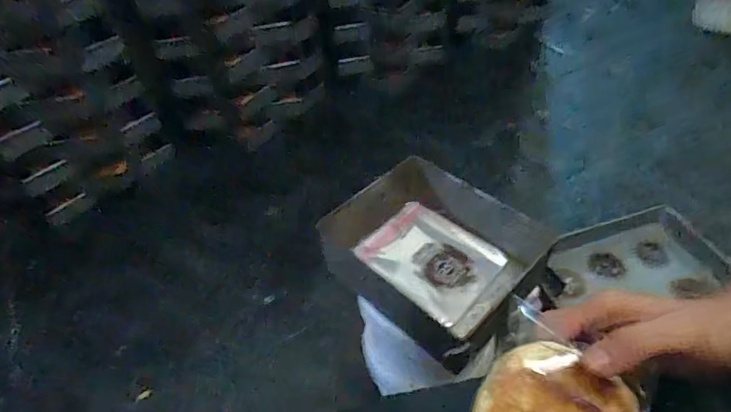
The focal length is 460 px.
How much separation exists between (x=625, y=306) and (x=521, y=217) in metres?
0.32

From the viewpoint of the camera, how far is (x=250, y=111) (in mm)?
599

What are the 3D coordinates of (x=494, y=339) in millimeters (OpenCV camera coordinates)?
(153, 158, 543)

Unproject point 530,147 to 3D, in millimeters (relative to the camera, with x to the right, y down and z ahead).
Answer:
(198, -70, 550)

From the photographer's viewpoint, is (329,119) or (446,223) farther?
(446,223)

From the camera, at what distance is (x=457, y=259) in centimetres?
68.9

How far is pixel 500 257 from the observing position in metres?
0.68

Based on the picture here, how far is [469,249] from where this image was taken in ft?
2.29

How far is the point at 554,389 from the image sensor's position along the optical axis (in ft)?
0.98

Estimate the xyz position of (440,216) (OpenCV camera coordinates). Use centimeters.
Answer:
(12.1, 1.7, 73.6)

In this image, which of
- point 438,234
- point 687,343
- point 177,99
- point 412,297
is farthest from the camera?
point 438,234

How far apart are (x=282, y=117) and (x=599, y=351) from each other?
470 millimetres

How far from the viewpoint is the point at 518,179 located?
59.5 centimetres

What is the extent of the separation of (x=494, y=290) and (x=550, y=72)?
319mm

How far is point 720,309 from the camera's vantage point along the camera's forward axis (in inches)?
11.71

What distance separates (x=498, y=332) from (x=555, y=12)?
0.35 metres

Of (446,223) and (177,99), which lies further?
(446,223)

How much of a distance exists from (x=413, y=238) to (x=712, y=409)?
431mm

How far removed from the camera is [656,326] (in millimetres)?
290

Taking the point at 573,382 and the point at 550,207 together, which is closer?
the point at 573,382

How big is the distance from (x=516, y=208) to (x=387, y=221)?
0.21m

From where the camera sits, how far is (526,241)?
65.2cm

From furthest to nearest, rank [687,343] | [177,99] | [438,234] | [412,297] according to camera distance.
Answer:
1. [438,234]
2. [412,297]
3. [177,99]
4. [687,343]
